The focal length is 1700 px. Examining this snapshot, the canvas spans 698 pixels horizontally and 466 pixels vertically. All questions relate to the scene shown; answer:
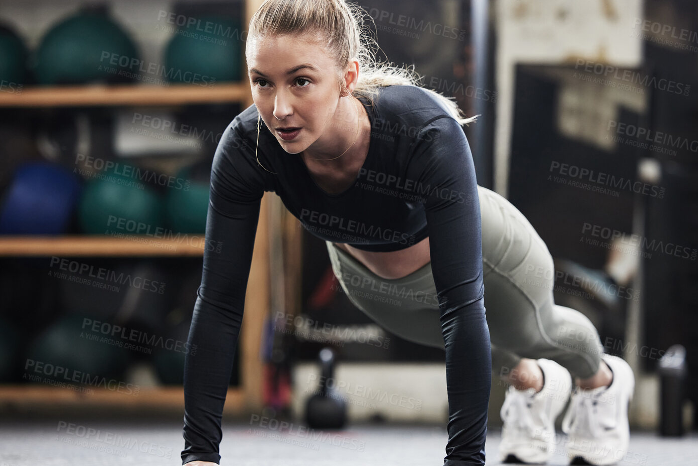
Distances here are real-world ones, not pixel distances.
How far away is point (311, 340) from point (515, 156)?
1.21 metres

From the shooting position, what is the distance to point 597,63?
24.4 ft

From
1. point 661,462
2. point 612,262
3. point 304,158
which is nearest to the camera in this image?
point 304,158

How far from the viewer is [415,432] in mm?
6610

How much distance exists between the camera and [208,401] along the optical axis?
9.84 feet

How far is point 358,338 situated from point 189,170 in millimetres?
1074

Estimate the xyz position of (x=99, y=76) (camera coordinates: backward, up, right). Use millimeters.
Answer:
(-7512, 688, -1099)

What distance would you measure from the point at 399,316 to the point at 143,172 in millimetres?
4215

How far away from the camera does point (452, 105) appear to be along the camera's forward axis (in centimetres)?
325

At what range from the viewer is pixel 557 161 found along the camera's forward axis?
736cm

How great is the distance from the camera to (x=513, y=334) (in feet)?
11.8

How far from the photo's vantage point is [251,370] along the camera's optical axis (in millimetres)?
7318

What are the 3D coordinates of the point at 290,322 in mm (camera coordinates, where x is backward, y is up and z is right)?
(-7431, -391, -257)

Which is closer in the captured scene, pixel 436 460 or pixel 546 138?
pixel 436 460

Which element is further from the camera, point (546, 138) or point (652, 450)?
point (546, 138)

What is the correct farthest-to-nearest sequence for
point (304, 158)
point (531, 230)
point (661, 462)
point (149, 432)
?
point (149, 432) → point (661, 462) → point (531, 230) → point (304, 158)

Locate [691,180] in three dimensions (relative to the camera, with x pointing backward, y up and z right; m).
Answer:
(-7.32, 0.23, 1.47)

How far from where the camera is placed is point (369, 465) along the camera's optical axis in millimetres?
4128

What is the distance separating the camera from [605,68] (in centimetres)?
741

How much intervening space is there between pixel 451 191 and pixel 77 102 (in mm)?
4931

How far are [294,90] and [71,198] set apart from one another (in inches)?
191

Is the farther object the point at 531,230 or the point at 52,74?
the point at 52,74

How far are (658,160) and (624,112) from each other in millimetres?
255
